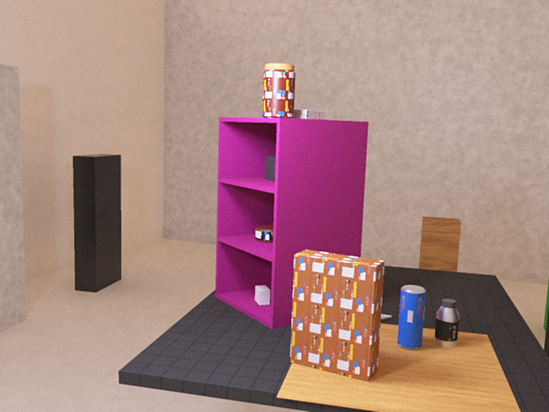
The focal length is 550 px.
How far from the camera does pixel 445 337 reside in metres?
1.232

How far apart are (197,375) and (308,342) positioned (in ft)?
0.736

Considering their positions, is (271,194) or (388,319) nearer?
(388,319)

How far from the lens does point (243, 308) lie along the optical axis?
1422mm

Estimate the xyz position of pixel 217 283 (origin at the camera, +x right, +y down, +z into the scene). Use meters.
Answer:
(-0.159, 0.214, 1.533)

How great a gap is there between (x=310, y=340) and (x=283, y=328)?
0.745 ft

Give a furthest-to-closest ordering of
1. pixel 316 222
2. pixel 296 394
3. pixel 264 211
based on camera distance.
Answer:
pixel 264 211, pixel 316 222, pixel 296 394

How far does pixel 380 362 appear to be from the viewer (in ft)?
3.747

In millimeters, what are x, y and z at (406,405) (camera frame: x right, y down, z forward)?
(231, 349, 968)

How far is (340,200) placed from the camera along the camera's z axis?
4.524 ft

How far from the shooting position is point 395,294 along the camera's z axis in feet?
5.331

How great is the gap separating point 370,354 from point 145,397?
1552mm

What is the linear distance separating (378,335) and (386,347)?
0.165m

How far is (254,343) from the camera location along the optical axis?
122.3 centimetres

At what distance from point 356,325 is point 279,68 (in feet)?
2.157

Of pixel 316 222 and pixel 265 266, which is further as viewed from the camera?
pixel 265 266

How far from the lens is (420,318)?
1204 millimetres

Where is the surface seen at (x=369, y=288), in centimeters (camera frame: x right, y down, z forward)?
(17.7, 15.4, 103.0)

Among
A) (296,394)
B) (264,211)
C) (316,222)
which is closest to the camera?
(296,394)

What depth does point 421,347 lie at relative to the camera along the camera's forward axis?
48.57 inches

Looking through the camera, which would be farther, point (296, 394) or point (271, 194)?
point (271, 194)

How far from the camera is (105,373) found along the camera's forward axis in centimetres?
252.3

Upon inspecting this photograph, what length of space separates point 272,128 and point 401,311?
635mm
